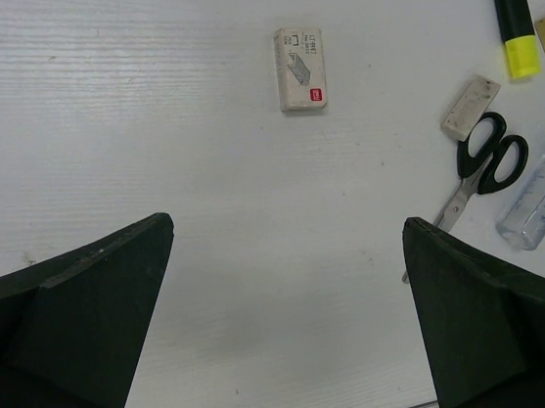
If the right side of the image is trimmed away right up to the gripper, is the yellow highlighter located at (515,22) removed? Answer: yes
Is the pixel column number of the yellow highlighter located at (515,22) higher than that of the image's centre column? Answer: yes
